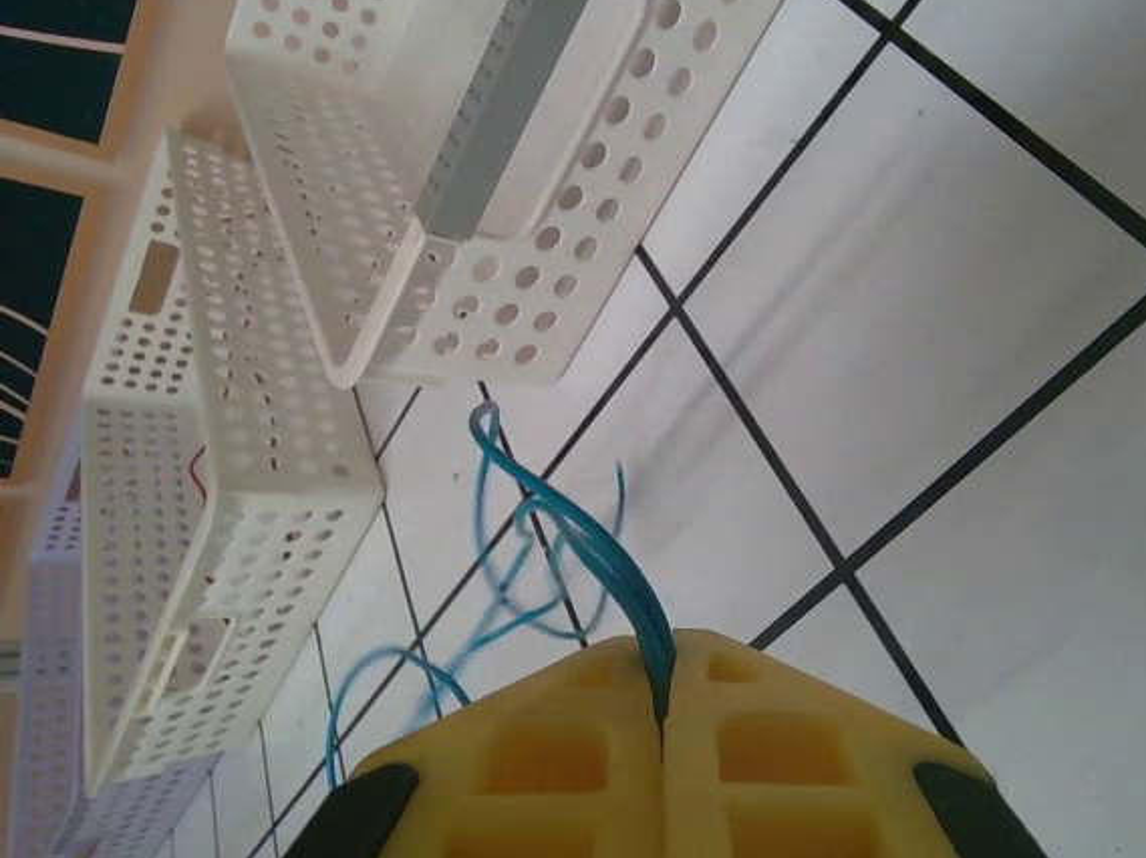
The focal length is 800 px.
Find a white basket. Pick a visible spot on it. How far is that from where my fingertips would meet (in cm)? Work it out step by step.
Where the fingertips would meet: at (661, 678), depth: about 9.3 cm
White basket: at (208, 395), depth: about 36.4 cm
Forward = object depth - fingertip depth = 36.4 - 9.3 = 27.1 cm
Right of the fingertips: about -20.2 cm
Down from the fingertips: about -3.0 cm
Total distance = sqrt(forward^2 + right^2 + down^2) = sqrt(27.1^2 + (-20.2)^2 + (-3.0)^2) = 33.9 cm
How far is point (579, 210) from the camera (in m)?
0.245
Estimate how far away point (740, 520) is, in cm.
22.5
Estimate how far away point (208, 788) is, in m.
0.536
